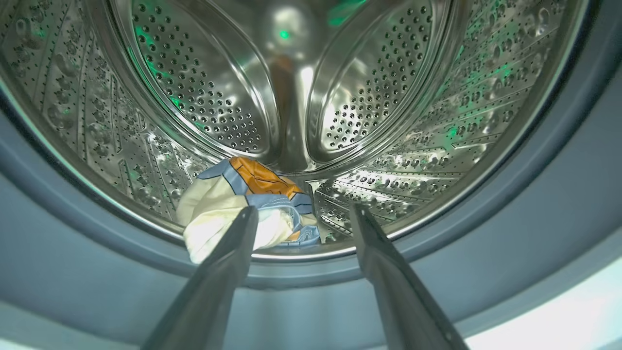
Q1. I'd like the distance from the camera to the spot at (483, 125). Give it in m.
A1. 0.278 m

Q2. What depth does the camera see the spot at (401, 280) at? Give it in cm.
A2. 6.9 cm

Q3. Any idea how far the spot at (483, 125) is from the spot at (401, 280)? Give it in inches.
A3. 11.4 in

